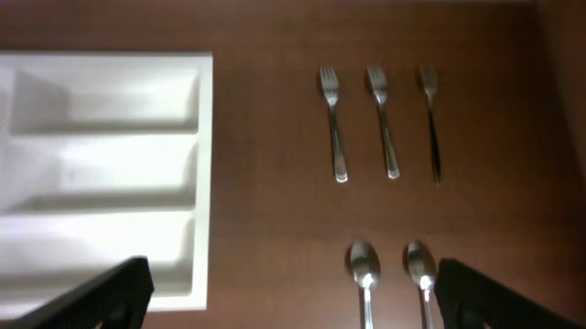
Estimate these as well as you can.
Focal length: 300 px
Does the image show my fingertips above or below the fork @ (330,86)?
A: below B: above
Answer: A
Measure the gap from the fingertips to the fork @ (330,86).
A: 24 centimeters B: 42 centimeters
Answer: B
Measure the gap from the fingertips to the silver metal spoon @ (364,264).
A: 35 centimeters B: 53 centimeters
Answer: A
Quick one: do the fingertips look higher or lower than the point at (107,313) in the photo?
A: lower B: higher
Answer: B
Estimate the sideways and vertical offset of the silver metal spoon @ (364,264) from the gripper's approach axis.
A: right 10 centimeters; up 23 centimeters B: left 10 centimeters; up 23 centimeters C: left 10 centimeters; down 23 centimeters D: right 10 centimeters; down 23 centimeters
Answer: D
